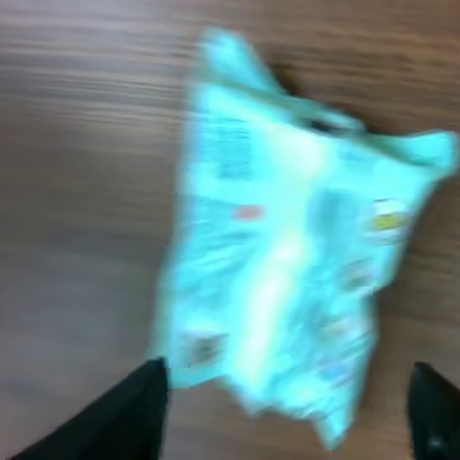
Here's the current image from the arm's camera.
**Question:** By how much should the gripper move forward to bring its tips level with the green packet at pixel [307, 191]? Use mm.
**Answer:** 38mm.

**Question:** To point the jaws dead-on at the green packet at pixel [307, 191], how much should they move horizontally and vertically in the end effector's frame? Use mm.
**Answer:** Right 5mm, up 32mm.

